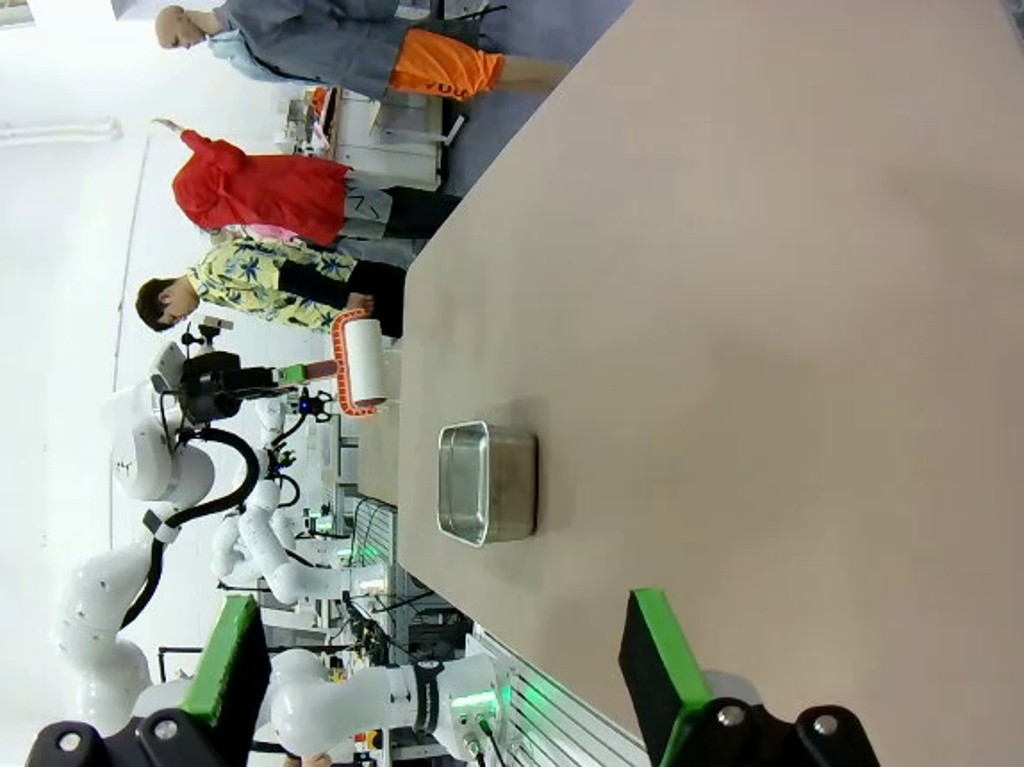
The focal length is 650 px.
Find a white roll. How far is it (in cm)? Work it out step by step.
Position in the image: (364, 334)
Endpoints: (361, 320), (368, 405)
Span in the image = √((368 - 361)² + (405 - 320)²) = 85 px
Physical span ≈ 10.6 cm
Depth = focal length × physical span / span in the image = 650 × 10.6 / 85 = 81.1 cm
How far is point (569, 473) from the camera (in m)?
0.570
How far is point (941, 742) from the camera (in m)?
0.201
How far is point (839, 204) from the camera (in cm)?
27.8
